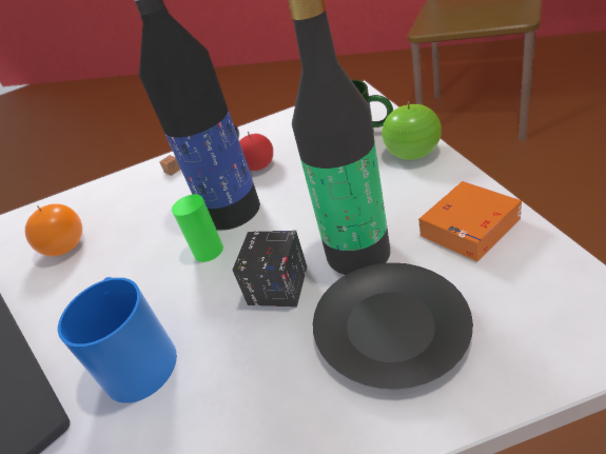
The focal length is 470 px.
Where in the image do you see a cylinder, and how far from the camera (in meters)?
(197, 228), 0.584 meters

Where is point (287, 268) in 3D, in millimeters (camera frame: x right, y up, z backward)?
(-17, -43, -500)

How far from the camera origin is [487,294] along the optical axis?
0.49 meters

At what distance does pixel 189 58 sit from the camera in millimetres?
518

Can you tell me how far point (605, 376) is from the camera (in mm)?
411

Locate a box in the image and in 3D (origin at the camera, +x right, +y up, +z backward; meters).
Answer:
[271,269], at (-0.034, -0.044, -0.495)

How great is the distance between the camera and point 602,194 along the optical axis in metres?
1.62

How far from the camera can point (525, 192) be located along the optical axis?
1705mm

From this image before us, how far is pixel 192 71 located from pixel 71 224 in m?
0.32

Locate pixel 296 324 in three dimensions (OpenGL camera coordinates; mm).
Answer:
(-8, -105, -511)

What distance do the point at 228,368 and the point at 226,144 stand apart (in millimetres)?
272

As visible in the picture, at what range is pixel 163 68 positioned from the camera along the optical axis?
512 millimetres

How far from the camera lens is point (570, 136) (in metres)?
1.89

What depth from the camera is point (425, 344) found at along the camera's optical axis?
45.9 centimetres

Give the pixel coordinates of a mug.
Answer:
[124, 352]

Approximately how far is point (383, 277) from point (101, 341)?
29.2cm

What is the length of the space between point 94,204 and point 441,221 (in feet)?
1.90
